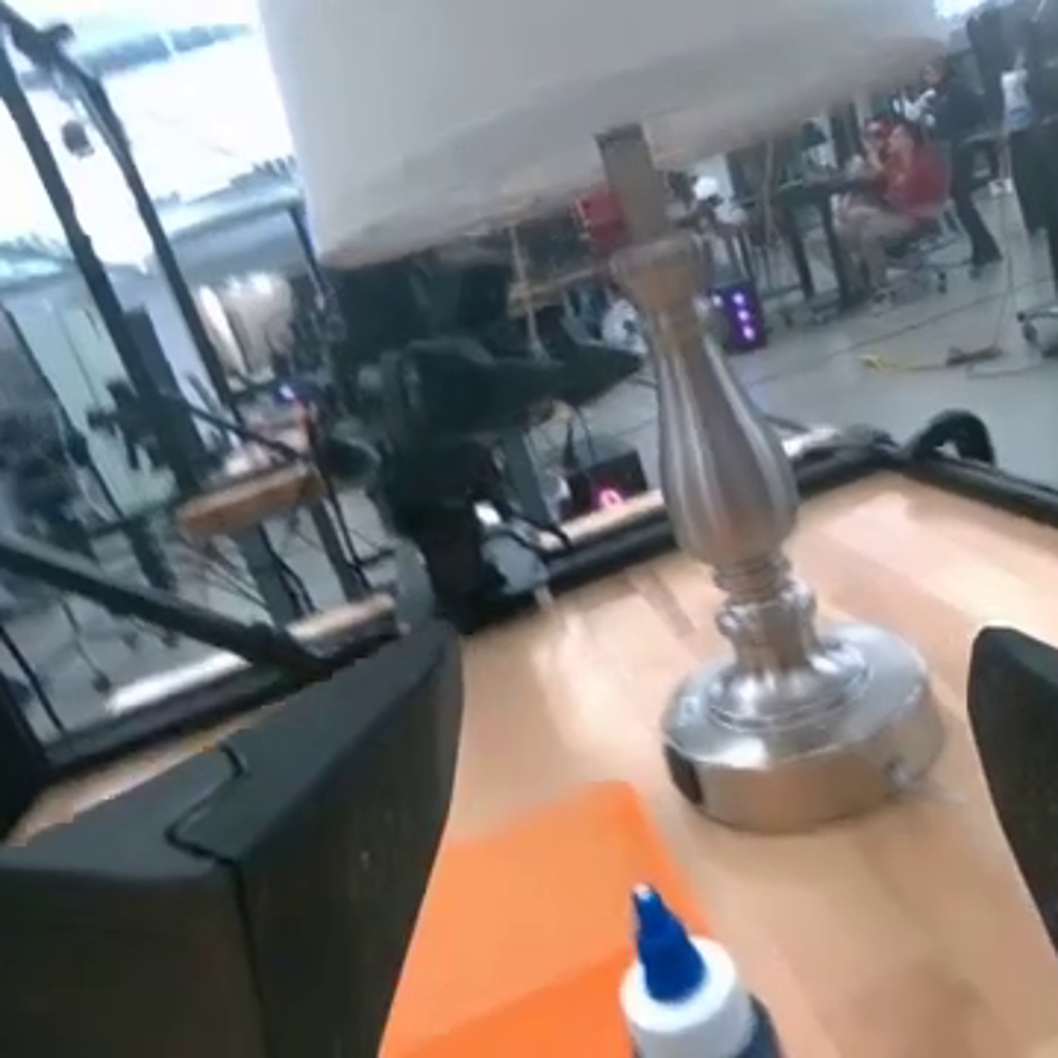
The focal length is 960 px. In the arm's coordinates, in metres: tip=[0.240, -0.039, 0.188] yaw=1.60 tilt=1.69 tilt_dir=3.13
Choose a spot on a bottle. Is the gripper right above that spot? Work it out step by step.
Bottle: pixel (692, 1012)
Where the gripper would land: below the image
Error right in the image ≈ -0.032 m
Error up in the image ≈ 0.074 m
Image right, in the arm's axes = (cos(yaw), sin(yaw)) = (cos(1.60), sin(1.60)) = (-0.029, 1.000)
Image up, in the arm's axes = (-sin(yaw), cos(yaw)) = (-1.000, -0.029)
Move = error right × image right + error up × image up = -0.032 × (-0.029, 1.000) + 0.074 × (-1.000, -0.029) = (-0.073, -0.034) m
New position = tip + move = (0.240, -0.039) + (-0.073, -0.034) = (0.167, -0.073) m
Distance to move = √((-0.073)² + (-0.034)²) = 0.081 m
Lined up (within 0.02 m)? 0.081 ≥ 0.02, so no
